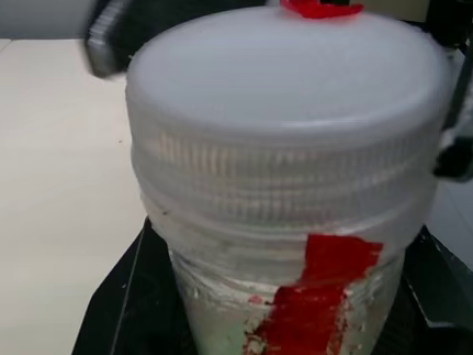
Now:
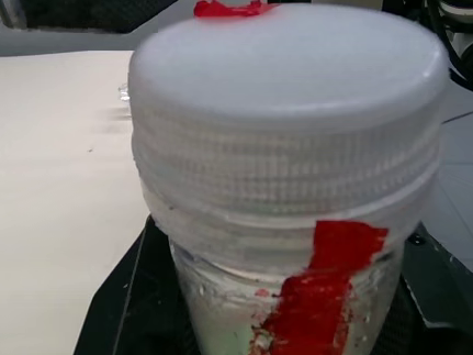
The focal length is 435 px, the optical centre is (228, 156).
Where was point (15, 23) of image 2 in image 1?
moved
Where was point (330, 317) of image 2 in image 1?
on the gripper
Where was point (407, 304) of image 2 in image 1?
on the gripper
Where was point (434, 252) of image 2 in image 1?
on the gripper
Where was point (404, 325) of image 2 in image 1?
on the gripper
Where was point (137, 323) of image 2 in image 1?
on the gripper
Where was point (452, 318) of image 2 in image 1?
on the gripper
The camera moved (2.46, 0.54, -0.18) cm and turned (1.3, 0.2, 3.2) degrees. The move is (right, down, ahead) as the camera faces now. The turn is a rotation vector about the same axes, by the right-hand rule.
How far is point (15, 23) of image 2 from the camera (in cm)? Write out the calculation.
In image 1: it moved, so can't triangulate
Depth by eye ≈ 5.9 cm
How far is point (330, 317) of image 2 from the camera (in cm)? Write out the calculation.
In image 1: it moves with the camera, so can't triangulate
Depth by eye ≈ 5.5 cm
